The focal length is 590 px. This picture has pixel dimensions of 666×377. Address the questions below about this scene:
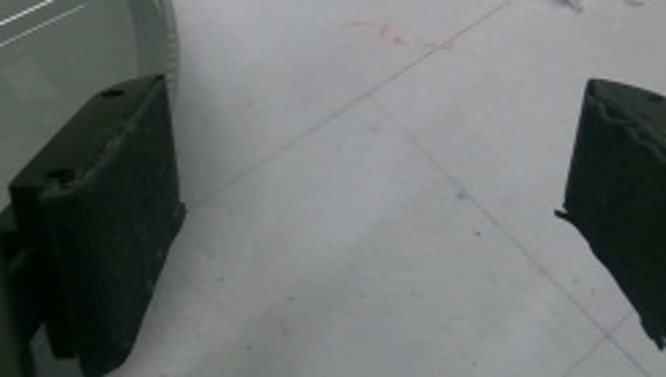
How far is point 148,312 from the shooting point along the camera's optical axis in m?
0.15

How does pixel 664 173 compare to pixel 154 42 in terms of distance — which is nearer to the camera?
pixel 664 173

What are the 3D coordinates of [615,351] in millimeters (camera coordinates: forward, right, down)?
(142, 68, 39)

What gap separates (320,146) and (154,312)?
0.209 feet

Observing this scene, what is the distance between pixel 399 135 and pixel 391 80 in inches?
0.80

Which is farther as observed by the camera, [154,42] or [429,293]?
[154,42]

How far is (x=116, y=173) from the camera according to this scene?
0.267 ft

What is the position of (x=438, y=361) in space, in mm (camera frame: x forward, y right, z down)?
(143, 25, 41)

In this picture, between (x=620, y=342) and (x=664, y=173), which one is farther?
(x=620, y=342)

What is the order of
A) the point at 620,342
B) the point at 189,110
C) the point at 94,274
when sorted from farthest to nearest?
the point at 189,110 > the point at 620,342 > the point at 94,274

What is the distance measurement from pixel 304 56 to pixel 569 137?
0.08 meters

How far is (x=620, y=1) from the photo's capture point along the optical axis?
19.5cm

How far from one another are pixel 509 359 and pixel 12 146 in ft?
0.48

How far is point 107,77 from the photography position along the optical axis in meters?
0.18

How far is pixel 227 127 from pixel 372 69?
4.8 cm

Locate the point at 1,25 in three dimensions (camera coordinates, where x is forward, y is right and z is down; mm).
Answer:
(191, -107, -53)

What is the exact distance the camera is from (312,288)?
0.15 metres

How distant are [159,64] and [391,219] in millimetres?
82

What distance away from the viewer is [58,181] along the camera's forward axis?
0.248 feet

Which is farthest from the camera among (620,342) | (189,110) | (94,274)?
(189,110)

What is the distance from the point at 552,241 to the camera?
156 millimetres

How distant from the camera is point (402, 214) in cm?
16.1

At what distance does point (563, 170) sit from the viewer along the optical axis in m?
0.17
